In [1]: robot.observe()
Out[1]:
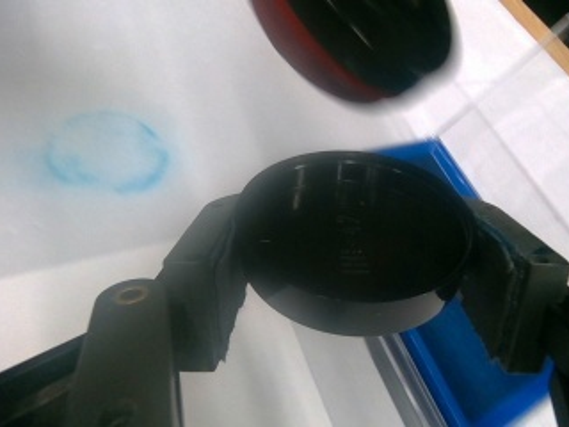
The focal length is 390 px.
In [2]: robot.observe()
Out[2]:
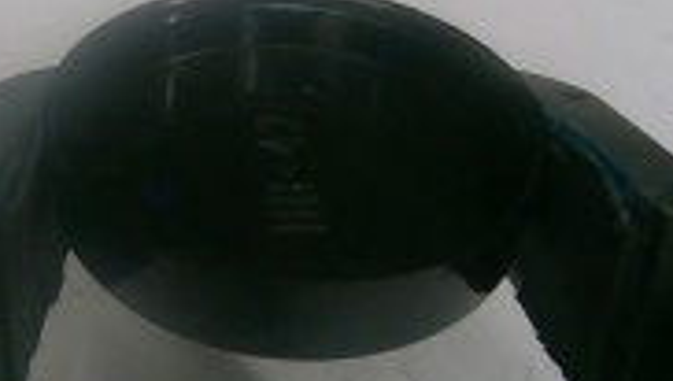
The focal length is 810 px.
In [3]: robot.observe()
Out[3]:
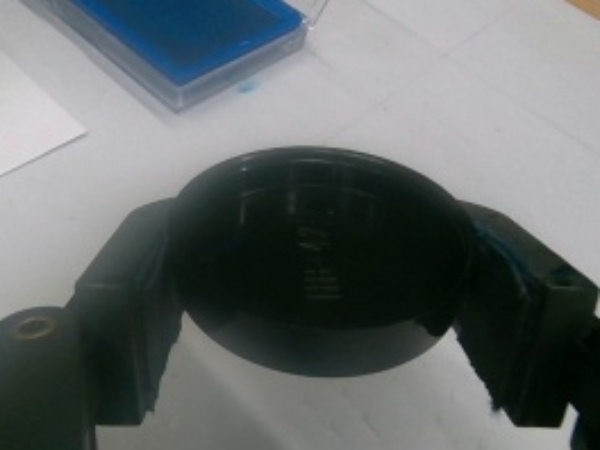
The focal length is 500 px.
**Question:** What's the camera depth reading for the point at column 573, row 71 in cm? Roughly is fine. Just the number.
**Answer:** 31

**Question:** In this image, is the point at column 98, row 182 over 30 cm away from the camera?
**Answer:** no

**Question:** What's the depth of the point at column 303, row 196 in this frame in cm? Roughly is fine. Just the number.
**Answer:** 9

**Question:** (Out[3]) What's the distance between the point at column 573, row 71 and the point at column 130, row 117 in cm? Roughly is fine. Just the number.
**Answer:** 26

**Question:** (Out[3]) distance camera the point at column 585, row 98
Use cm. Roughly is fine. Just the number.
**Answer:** 29

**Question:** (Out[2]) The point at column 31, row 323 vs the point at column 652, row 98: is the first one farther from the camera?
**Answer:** no

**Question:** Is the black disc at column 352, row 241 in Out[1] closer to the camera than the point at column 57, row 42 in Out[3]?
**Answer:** yes

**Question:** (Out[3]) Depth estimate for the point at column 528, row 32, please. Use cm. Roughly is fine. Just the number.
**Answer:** 32

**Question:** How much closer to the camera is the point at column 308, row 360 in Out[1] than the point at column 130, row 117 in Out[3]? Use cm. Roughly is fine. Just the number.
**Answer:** 5

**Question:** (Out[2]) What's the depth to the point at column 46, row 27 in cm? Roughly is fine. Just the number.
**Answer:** 16

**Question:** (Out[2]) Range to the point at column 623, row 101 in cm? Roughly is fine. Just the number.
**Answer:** 19

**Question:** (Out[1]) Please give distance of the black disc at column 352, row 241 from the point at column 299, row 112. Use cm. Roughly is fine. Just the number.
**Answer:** 15

